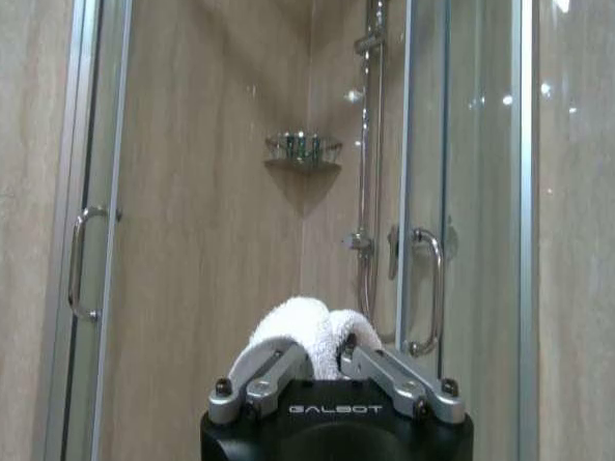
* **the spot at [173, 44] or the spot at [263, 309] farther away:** spot at [263, 309]
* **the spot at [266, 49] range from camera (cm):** 132.8
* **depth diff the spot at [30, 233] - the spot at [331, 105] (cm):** -48.9
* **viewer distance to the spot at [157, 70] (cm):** 107.6
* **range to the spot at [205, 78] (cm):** 117.6
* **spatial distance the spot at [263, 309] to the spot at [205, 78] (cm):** 66.5
